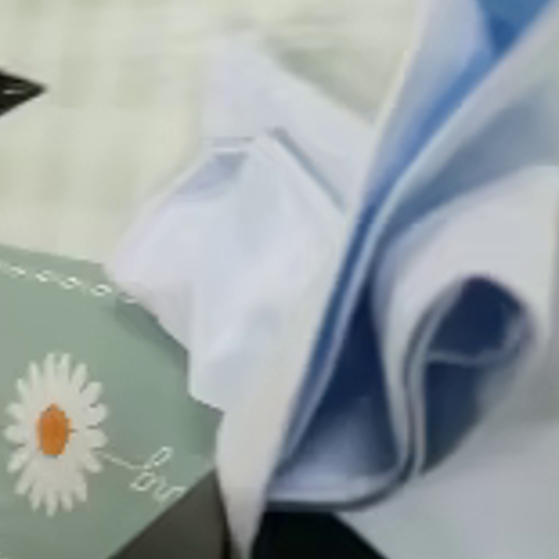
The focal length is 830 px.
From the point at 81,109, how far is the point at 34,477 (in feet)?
0.962

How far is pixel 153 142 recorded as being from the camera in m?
0.607

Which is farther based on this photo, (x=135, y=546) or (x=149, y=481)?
(x=149, y=481)

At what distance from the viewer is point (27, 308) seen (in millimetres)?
668

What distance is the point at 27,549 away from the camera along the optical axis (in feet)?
2.016

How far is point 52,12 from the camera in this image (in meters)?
0.706

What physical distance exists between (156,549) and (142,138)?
50.5 cm

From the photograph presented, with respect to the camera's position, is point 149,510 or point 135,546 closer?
point 135,546

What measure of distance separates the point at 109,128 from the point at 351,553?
0.542 m

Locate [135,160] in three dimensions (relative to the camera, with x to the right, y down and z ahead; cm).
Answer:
(-10.7, -8.8, 61.6)

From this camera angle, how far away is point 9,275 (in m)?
0.690

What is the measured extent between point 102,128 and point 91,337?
0.163 m

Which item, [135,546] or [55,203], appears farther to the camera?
[55,203]

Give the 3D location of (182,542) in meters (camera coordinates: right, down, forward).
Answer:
(-0.017, 0.046, 0.143)

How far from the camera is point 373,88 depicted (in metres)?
0.487

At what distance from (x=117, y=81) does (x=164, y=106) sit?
0.201ft

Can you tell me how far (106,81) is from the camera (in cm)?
64.7

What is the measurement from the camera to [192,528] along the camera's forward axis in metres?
0.150

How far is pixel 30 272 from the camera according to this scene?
673mm

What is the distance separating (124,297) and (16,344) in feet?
0.437

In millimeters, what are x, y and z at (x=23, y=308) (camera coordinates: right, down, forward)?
(-211, 24, 671)
